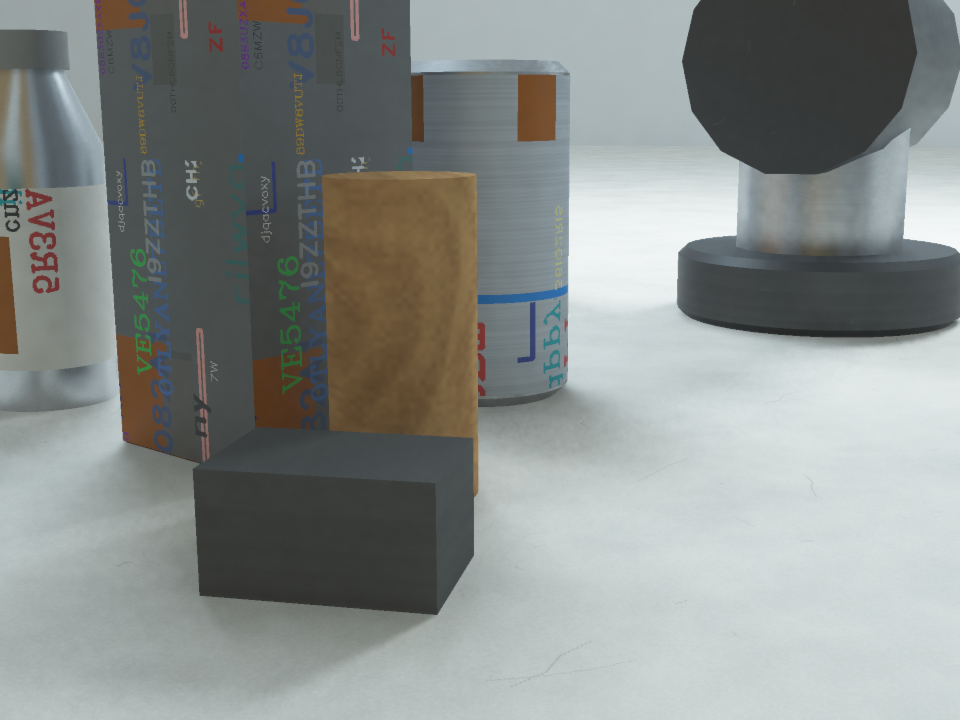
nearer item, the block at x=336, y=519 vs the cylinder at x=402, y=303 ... the block
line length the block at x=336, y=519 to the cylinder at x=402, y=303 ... 74 mm
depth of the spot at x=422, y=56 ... 3551 mm
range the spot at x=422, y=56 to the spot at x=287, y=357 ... 3304 mm
